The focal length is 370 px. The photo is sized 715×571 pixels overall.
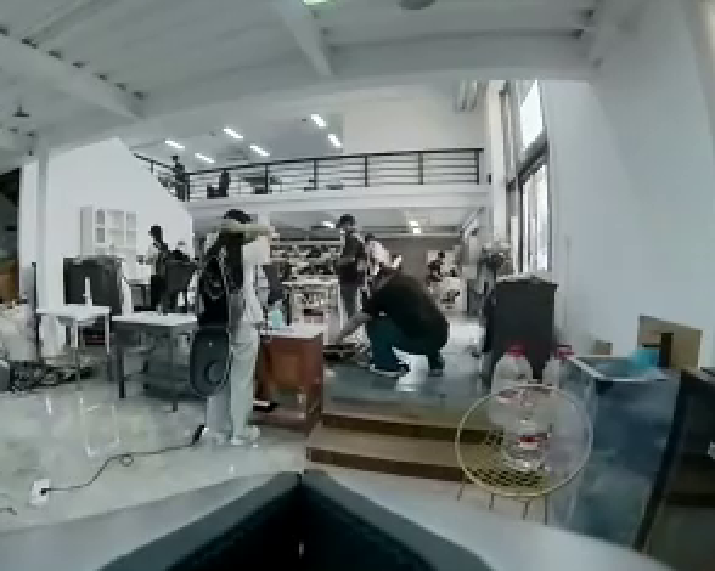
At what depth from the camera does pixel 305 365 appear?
2.509 meters

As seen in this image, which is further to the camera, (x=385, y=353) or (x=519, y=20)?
(x=385, y=353)

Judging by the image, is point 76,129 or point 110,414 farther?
point 76,129

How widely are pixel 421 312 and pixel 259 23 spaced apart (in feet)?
8.168

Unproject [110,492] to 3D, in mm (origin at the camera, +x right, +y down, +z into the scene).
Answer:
(-1300, 1138, 1553)

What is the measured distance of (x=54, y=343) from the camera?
10.766 ft

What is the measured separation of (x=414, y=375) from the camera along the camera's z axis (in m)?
3.247

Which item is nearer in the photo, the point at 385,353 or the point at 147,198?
the point at 385,353

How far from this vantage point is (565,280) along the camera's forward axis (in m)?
3.217

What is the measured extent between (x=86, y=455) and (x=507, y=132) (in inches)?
262.92

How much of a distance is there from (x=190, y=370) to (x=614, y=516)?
243.0 cm

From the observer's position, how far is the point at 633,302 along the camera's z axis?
6.598 feet

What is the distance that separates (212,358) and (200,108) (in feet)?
7.067

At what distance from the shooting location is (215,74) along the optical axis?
2.727m

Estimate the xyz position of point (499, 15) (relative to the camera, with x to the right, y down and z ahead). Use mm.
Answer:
(992, -1768, 2090)

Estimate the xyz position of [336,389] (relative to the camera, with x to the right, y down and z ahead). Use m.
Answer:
(-0.156, 0.845, 2.901)

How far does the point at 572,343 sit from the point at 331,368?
2.126 metres

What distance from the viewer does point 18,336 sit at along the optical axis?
3052mm

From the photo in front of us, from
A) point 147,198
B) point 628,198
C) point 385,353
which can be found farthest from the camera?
point 147,198

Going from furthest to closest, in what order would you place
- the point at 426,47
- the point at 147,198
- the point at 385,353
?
the point at 147,198, the point at 385,353, the point at 426,47

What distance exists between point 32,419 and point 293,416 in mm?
2125

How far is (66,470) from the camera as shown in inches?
64.76

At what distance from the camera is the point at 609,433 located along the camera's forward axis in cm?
136.1
